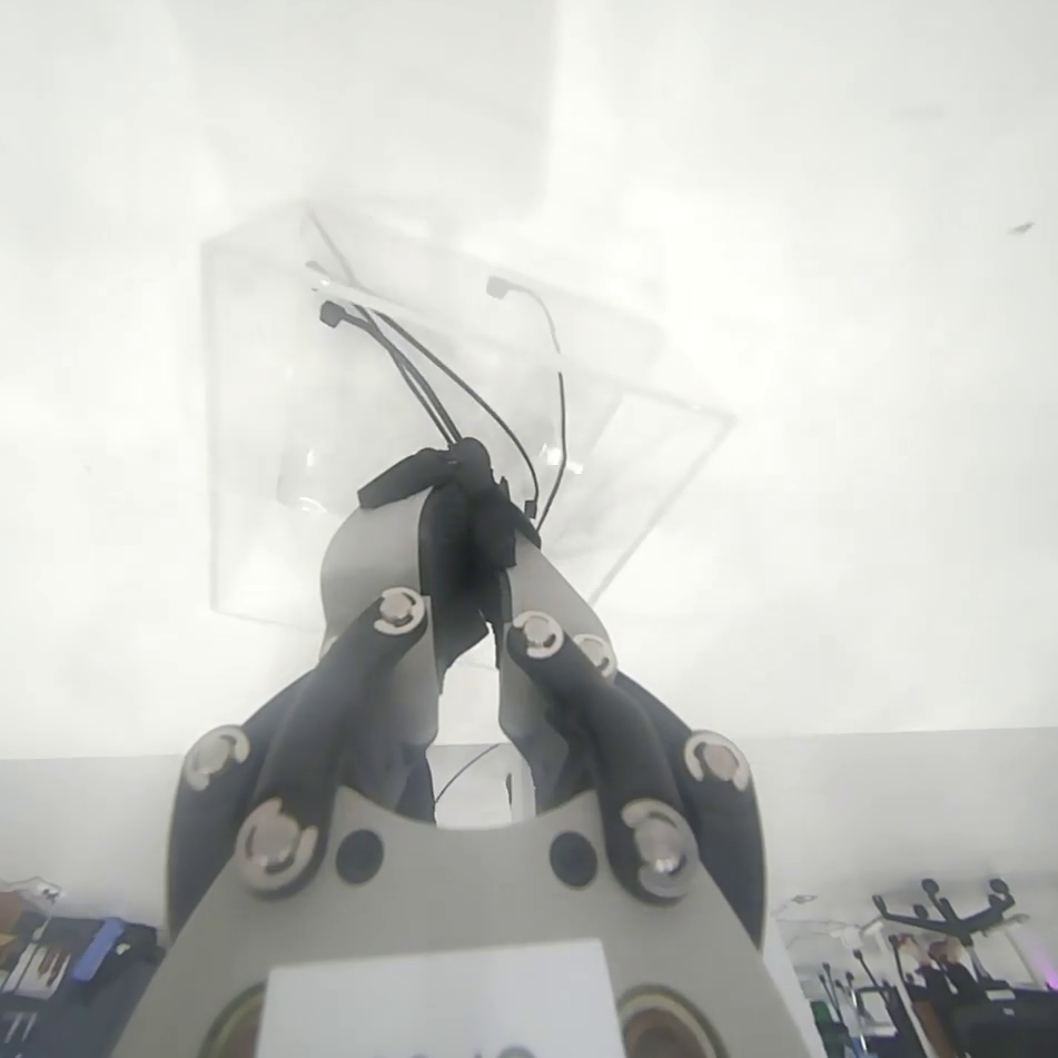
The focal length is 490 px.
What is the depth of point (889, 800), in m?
1.79
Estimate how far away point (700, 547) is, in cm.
16.9
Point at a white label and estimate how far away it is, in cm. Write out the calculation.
Pixel: (511, 1021)
Endpoints: (263, 1018), (615, 1018)
Size in pixels = 615 − 263 = 352 px
Actual size ≈ 3.3 cm
Distance from the camera = focal length × actual size / size in pixels = 490 × 3.3 / 352 = 4.6 cm
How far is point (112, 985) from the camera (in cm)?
307.0
